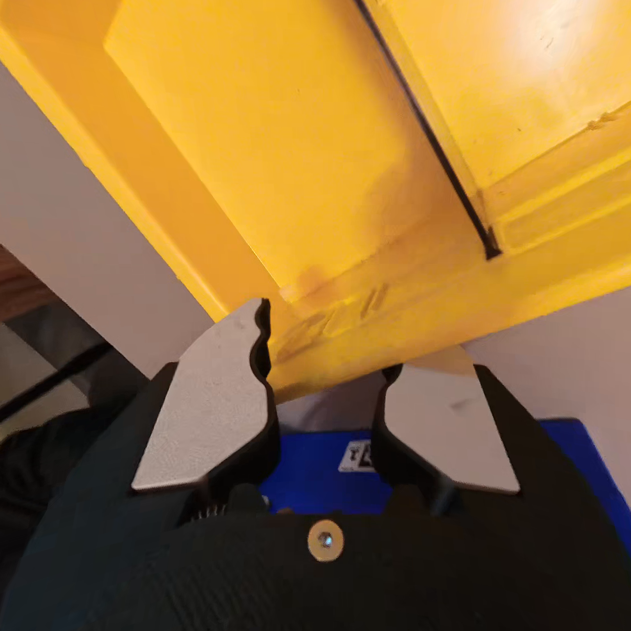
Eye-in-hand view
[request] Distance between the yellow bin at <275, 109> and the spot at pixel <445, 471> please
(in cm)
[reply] 18 centimeters
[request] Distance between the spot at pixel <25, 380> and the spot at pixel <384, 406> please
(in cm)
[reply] 306 centimeters
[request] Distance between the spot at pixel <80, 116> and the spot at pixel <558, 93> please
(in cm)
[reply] 22 centimeters
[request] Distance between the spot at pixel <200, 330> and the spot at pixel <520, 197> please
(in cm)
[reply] 25 centimeters
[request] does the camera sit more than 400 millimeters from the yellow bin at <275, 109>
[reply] no
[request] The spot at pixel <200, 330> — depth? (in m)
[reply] 0.28 meters
